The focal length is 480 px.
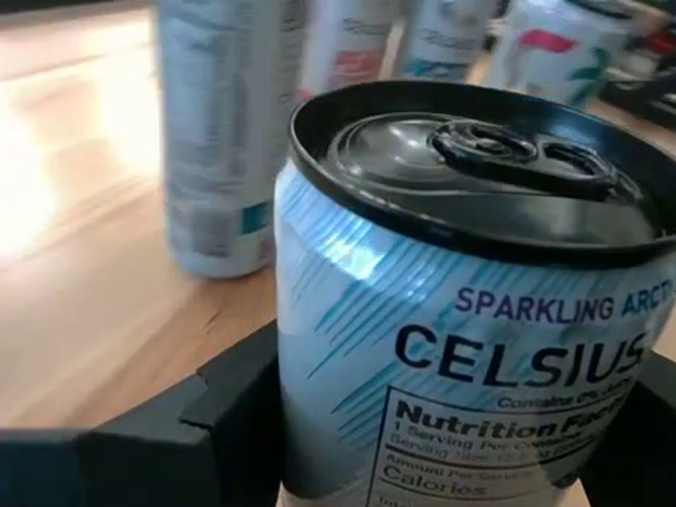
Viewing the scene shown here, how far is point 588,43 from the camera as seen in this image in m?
0.204

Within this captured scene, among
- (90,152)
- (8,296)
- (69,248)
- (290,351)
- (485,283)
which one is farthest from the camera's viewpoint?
(90,152)

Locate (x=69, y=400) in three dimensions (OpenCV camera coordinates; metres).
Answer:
(-0.104, 0.057, 0.196)

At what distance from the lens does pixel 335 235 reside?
0.184 feet

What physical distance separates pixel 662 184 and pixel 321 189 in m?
0.052

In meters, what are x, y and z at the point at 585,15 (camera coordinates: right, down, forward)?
(0.110, -0.106, 0.200)

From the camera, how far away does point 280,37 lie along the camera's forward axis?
176 mm

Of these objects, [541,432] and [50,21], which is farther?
[50,21]

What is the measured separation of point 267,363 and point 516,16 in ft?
0.702

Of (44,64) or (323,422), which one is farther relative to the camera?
(44,64)

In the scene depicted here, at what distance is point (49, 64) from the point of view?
38.1cm

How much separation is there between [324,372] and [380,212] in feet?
0.082

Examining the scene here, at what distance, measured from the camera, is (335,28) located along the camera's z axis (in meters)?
0.289

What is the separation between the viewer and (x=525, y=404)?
0.056 metres

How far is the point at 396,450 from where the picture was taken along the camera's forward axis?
0.064m

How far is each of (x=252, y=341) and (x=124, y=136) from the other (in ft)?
0.947

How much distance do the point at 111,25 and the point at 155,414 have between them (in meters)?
0.485

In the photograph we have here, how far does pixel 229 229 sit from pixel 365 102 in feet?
0.513

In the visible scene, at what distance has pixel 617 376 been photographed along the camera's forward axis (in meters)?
0.058

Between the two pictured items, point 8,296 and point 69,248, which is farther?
point 69,248

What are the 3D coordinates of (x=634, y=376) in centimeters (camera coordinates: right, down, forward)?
(4.0, 1.7, 6.0)

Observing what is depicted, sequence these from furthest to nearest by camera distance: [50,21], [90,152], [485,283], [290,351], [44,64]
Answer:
[50,21] → [44,64] → [90,152] → [290,351] → [485,283]

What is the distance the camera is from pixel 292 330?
0.069 metres
